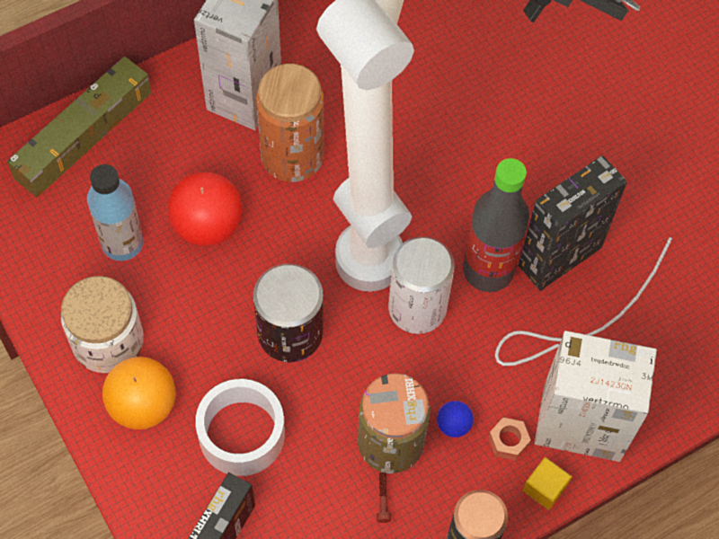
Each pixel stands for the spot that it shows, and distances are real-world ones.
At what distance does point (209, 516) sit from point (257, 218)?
1.279ft

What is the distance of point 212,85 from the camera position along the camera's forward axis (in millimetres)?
1735

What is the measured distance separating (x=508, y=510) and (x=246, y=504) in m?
0.282

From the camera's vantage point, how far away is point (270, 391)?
1590 millimetres

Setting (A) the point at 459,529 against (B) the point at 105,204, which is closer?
(A) the point at 459,529

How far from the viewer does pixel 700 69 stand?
1.834m

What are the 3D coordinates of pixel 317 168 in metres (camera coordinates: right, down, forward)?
(-0.049, -0.120, 1.750)

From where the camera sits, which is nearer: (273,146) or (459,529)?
(459,529)

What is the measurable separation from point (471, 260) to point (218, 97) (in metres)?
0.364

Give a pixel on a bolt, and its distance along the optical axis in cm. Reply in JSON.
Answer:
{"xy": [383, 499], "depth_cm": 157.9}

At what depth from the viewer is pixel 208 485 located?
1.594 m

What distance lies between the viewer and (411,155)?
1.773 metres

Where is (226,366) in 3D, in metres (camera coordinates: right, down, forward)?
(-0.149, 0.109, 1.653)

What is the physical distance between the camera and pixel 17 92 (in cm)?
174.3

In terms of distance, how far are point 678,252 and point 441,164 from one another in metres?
0.296

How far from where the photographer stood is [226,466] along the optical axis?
1.576 m

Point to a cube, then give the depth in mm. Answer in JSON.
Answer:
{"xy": [546, 483], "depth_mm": 1566}

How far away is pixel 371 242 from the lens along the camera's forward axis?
1.579 m

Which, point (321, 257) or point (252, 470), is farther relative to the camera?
point (321, 257)
